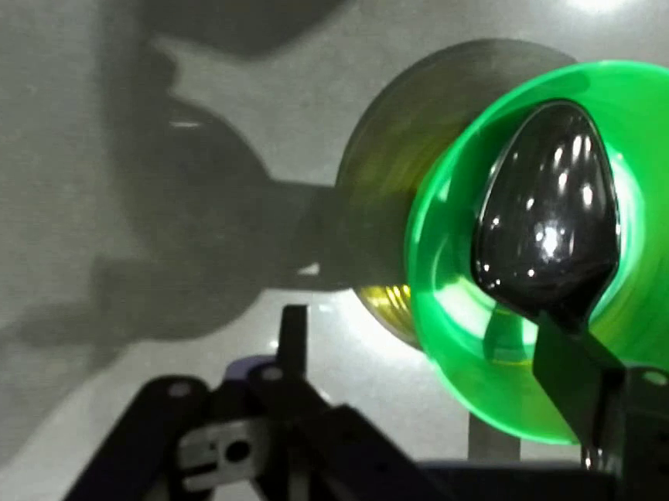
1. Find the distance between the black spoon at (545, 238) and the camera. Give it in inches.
6.9 in.
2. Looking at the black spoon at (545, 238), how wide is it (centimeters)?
4.2 cm.
